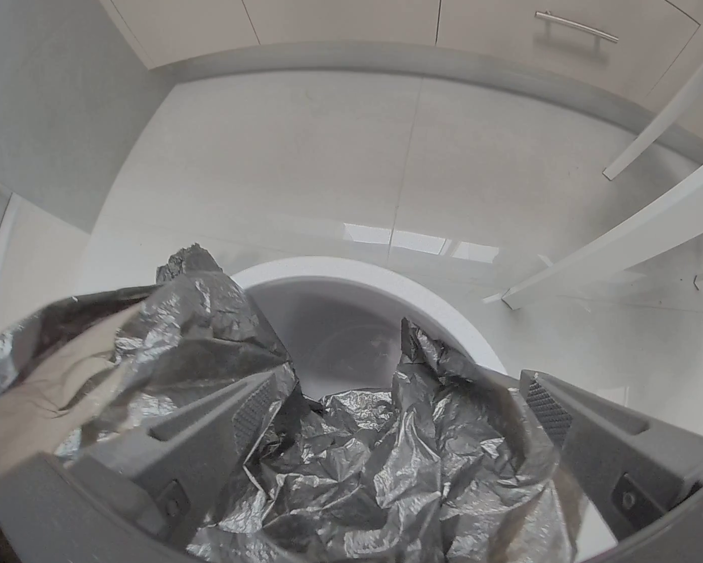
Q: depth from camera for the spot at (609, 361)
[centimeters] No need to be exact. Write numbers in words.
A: Thirty centimetres.
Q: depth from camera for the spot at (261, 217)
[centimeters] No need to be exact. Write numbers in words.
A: Forty-five centimetres.
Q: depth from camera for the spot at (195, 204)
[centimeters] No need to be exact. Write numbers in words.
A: Forty-nine centimetres.
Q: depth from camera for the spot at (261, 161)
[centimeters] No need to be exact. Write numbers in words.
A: Forty-eight centimetres.
